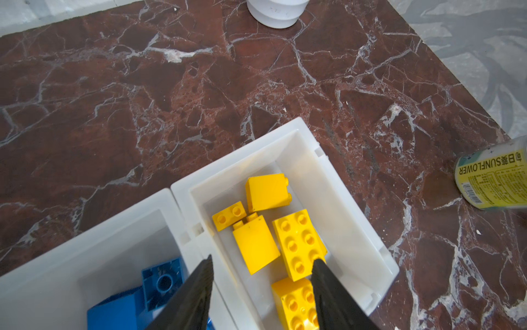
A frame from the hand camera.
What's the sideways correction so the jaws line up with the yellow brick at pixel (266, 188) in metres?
right by 0.006 m
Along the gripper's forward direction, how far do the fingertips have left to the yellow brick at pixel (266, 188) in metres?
approximately 0.096 m
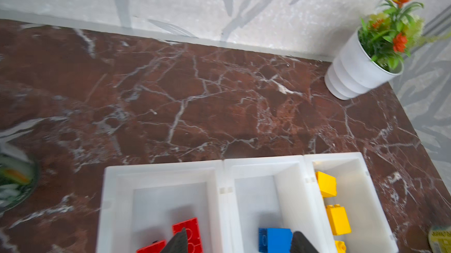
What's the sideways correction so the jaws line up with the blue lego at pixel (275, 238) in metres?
right by 0.052 m
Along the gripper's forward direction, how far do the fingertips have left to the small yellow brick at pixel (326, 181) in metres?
approximately 0.183 m
